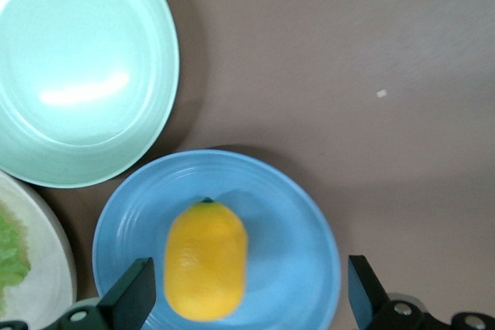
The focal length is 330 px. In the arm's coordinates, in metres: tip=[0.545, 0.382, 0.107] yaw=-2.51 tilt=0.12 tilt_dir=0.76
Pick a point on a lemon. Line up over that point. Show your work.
Lemon: at (206, 259)
Where the gripper would land: (272, 202)
Offset right in the image ~ -0.040 m
Offset up in the image ~ -0.025 m
Image right, in the arm's axes = (cos(yaw), sin(yaw)) = (cos(-2.51), sin(-2.51)) = (-0.807, -0.590)
Image up, in the arm's axes = (-sin(yaw), cos(yaw)) = (0.590, -0.807)
Move = offset right * image right + offset up * image up = -0.040 * (-0.807, -0.590) + (-0.025) * (0.590, -0.807) = (0.018, 0.044) m
New position = tip + move = (0.545, 0.382) + (0.018, 0.044) = (0.563, 0.426) m
Length of the move = sqrt(0.018**2 + 0.044**2) = 0.048 m
Lined up before moving (within 0.02 m)? 0.048 >= 0.02, so no
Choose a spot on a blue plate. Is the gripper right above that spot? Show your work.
Blue plate: at (288, 218)
Where the gripper would land: (272, 202)
Offset right in the image ~ 0.012 m
Offset up in the image ~ -0.014 m
Image right, in the arm's axes = (cos(yaw), sin(yaw)) = (cos(-2.51), sin(-2.51)) = (-0.807, -0.590)
Image up, in the arm's axes = (-sin(yaw), cos(yaw)) = (0.590, -0.807)
Move = offset right * image right + offset up * image up = 0.012 * (-0.807, -0.590) + (-0.014) * (0.590, -0.807) = (-0.018, 0.004) m
New position = tip + move = (0.545, 0.382) + (-0.018, 0.004) = (0.527, 0.386) m
Length of the move = sqrt((-0.018)**2 + 0.004**2) = 0.018 m
Lined up (within 0.02 m)? 0.018 < 0.02, so yes
